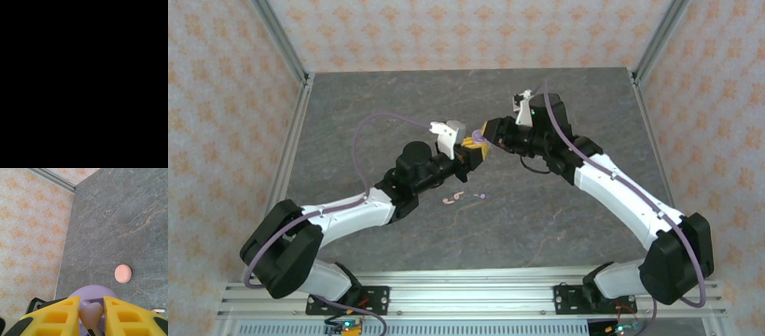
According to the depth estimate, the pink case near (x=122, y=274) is 34.8 centimetres from the camera.
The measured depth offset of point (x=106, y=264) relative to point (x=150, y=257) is 11.8 centimetres.
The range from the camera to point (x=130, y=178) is 42.0 centimetres.
